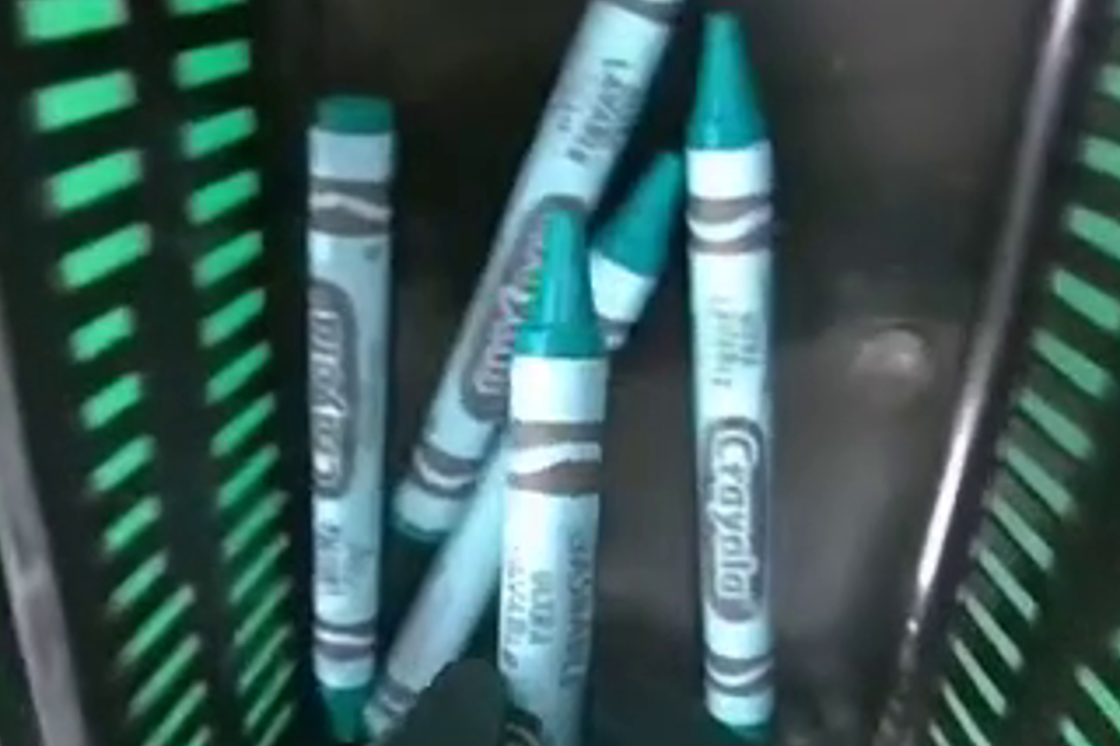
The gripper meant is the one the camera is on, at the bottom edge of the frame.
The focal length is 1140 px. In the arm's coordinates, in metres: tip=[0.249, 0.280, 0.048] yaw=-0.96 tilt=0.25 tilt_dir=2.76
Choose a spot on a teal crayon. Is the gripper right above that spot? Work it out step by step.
Teal crayon: at (635, 236)
Where the gripper would land: (592, 497)
Gap right in the picture ~ 0.003 m
Gap up in the picture ~ 0.038 m
Picture right, in the arm's axes = (cos(yaw), sin(yaw)) = (cos(-0.96), sin(-0.96)) = (0.574, -0.819)
Picture up, in the arm's axes = (-sin(yaw), cos(yaw)) = (0.819, 0.574)
Move = gap right * picture right + gap up * picture up = 0.003 * (0.574, -0.819) + 0.038 * (0.819, 0.574) = (0.033, 0.019) m
New position = tip + move = (0.249, 0.280) + (0.033, 0.019) = (0.282, 0.299) m
Distance to move = sqrt(0.033**2 + 0.019**2) = 0.038 m
Lined up (within 0.02 m)? 0.038 >= 0.02, so no
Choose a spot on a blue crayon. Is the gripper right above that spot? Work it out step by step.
Blue crayon: at (348, 141)
Where the gripper would land: (592, 497)
Gap right in the picture ~ -0.028 m
Gap up in the picture ~ 0.047 m
Picture right, in the arm's axes = (cos(yaw), sin(yaw)) = (cos(-0.96), sin(-0.96)) = (0.574, -0.819)
Picture up, in the arm's axes = (-sin(yaw), cos(yaw)) = (0.819, 0.574)
Move = gap right * picture right + gap up * picture up = -0.028 * (0.574, -0.819) + 0.047 * (0.819, 0.574) = (0.022, 0.050) m
New position = tip + move = (0.249, 0.280) + (0.022, 0.050) = (0.271, 0.330) m
Distance to move = sqrt(0.022**2 + 0.050**2) = 0.055 m
Lined up (within 0.02 m)? 0.055 >= 0.02, so no
